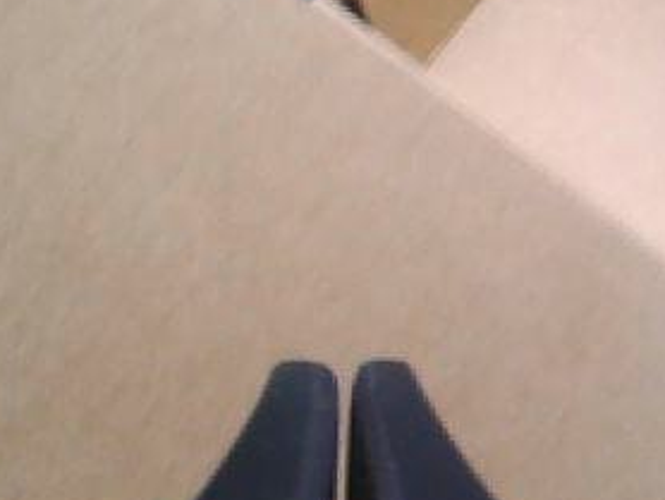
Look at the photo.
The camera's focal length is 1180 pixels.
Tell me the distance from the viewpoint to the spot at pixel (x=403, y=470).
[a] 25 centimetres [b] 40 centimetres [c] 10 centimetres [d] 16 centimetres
[c]
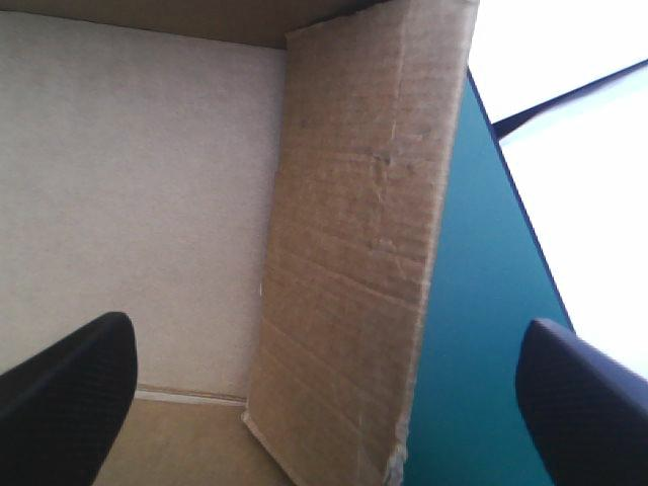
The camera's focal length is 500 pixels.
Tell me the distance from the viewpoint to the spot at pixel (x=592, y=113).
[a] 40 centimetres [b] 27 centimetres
[b]
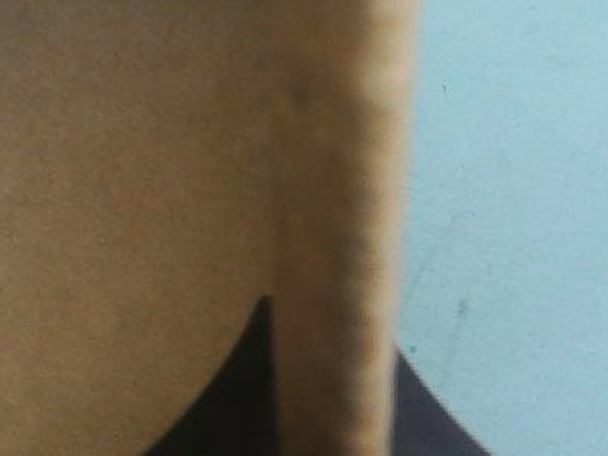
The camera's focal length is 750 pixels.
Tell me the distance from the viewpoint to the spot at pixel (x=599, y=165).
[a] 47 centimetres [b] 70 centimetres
[a]
